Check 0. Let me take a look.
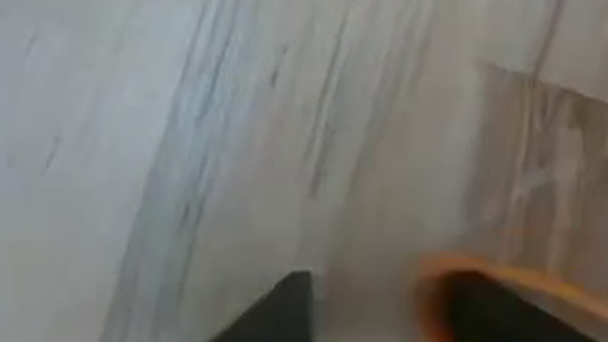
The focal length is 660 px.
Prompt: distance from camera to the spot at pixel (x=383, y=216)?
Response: 0.100 meters

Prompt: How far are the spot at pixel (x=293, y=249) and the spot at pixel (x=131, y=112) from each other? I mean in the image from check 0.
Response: 0.032 meters

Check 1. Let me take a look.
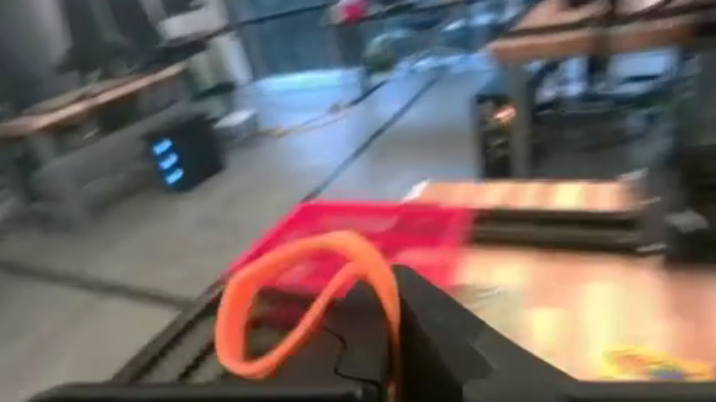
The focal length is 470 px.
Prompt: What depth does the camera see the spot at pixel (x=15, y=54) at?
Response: 3.686 meters

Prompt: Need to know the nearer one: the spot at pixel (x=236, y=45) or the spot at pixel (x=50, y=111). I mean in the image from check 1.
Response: the spot at pixel (x=50, y=111)

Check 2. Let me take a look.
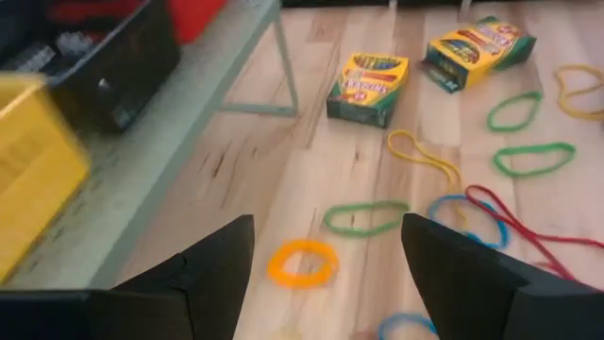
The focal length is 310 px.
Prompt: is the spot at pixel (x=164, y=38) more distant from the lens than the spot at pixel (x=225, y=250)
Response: yes

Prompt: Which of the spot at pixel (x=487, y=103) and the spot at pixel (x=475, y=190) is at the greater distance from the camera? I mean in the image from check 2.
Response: the spot at pixel (x=487, y=103)

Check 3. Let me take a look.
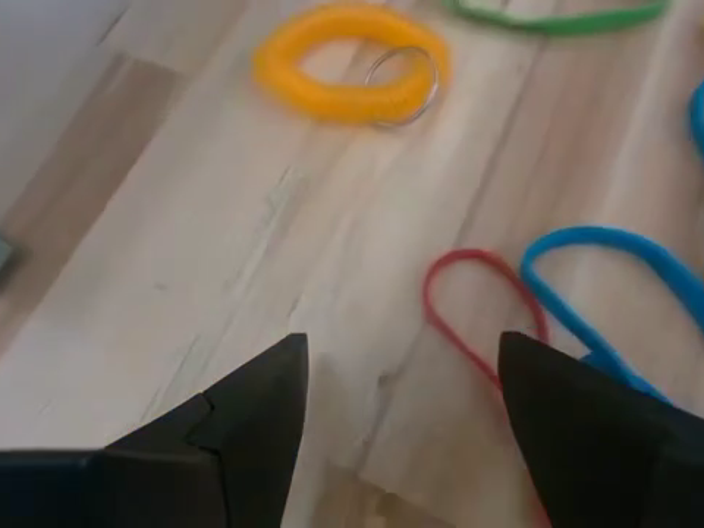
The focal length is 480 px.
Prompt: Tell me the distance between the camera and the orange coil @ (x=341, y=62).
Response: 0.152 meters

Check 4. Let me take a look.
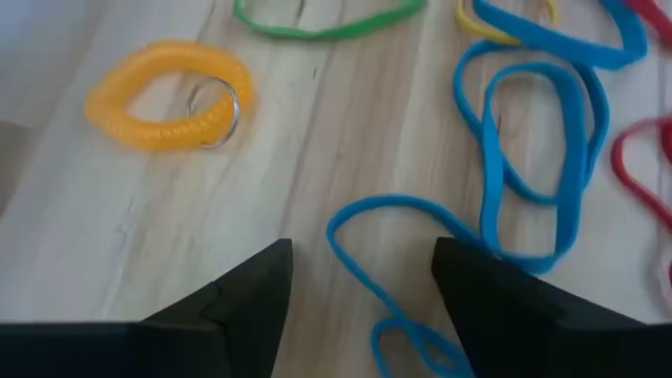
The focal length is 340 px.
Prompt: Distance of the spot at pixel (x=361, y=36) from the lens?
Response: 0.123 meters

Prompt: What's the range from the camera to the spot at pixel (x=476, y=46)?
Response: 0.118 meters

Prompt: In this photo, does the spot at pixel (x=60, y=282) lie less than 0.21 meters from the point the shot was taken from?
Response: yes

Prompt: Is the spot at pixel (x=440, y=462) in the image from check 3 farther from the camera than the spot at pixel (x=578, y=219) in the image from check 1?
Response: no

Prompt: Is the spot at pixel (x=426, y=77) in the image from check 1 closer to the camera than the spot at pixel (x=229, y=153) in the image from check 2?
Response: no

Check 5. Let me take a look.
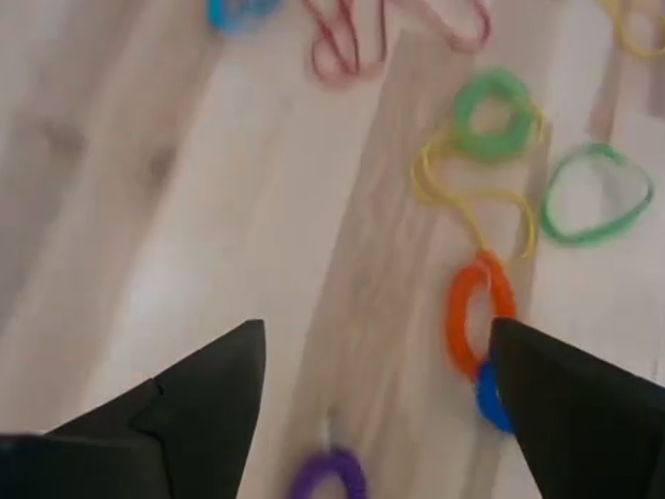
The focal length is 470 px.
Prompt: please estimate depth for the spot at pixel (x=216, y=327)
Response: 0.218 meters

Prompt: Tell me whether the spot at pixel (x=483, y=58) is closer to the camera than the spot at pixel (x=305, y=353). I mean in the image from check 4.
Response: no

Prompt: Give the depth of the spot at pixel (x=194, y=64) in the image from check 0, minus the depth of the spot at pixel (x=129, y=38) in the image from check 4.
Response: -0.029 meters

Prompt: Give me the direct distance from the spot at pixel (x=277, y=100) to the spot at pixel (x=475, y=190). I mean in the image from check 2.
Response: 0.255 meters

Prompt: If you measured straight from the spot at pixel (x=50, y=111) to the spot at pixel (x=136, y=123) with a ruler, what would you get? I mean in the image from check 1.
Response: 0.599 meters

